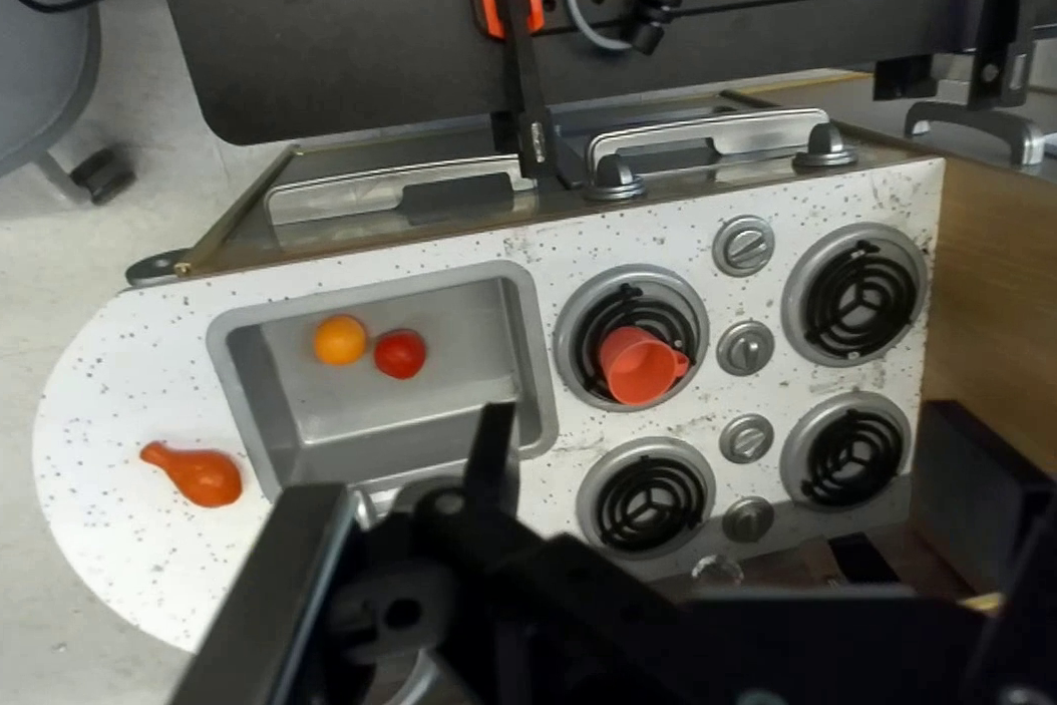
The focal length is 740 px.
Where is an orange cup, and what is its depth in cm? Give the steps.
Pixel: (643, 365)
Edges: (601, 346), (669, 388)
Span in pixels = sqrt((669 - 601)^2 + (388 - 346)^2) = 80 px
Real span ≈ 6.2 cm
Distance = focal length * real span / span in pixels = 740 * 6.2 / 80 = 57.4 cm
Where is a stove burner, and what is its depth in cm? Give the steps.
Pixel: (652, 495)
Edges: (597, 532), (698, 475)
Span in pixels = sqrt((698 - 597)^2 + (532 - 475)^2) = 116 px
Real span ≈ 10.4 cm
Distance = focal length * real span / span in pixels = 740 * 10.4 / 116 = 66.3 cm
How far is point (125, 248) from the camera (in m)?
0.998
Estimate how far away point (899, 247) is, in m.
0.615
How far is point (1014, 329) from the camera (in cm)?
55.1
